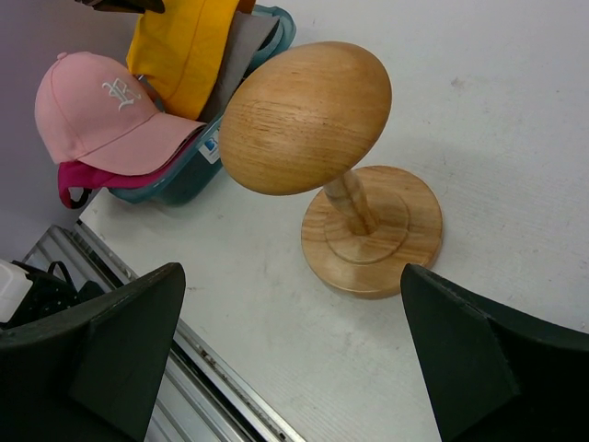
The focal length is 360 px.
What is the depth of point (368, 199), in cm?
39.8
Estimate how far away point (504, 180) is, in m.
0.375
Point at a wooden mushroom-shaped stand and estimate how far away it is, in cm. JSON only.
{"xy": [307, 115], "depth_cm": 20.7}
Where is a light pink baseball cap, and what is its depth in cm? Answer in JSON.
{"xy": [97, 117], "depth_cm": 48.8}
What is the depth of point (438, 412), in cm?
11.1
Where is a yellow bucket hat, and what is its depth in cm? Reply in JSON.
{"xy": [177, 50], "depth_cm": 48.0}
